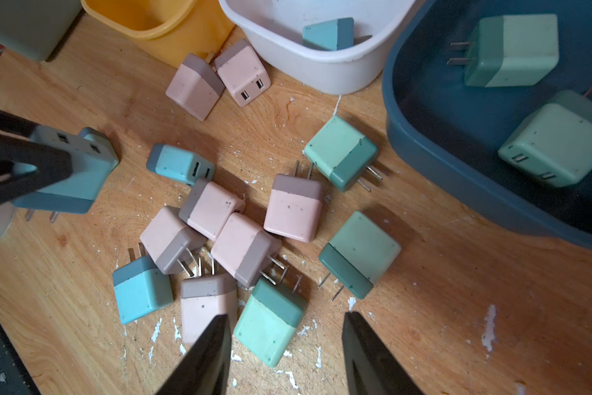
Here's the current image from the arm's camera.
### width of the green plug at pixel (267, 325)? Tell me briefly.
Edge to edge, the green plug at pixel (267, 325) spans 4.1 cm.

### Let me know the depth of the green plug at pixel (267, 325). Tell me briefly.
The depth of the green plug at pixel (267, 325) is 17.1 cm.

